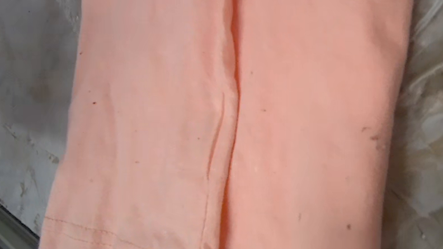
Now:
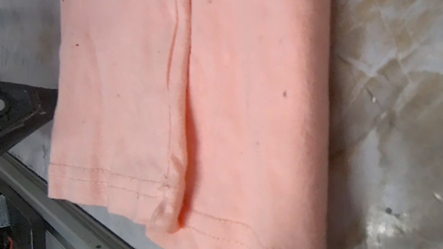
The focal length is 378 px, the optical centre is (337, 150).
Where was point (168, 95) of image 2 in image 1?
[208, 185]
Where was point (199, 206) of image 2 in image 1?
out of view
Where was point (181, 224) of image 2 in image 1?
out of view
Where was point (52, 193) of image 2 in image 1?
out of view
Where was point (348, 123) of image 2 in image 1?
out of view
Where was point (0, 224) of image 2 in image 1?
out of view
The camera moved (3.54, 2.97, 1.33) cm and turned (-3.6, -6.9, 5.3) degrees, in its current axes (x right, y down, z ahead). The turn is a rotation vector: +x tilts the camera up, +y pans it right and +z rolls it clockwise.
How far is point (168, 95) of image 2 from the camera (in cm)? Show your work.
Same point in image 1: (208, 185)
Lens distortion: small
Without the rotation = (208, 185) rotated by (3.6, 6.9, -5.3) degrees = (260, 170)
Parallax in x = 260 - 168 = 92 px
Pixels from centre = 260 - 337 = -77 px
Depth = (focal length × move right - pixels from centre × move ahead) / parallax = (378 × 3.54 - (-77) × 1.33) / 92 = (1338.12 - (-102.41)) / 92 = 1440.53 / 92 = 15.7 cm
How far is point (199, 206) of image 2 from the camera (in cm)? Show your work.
Same point in image 1: out of view, so can't triangulate
Depth ≈ 15.3 cm
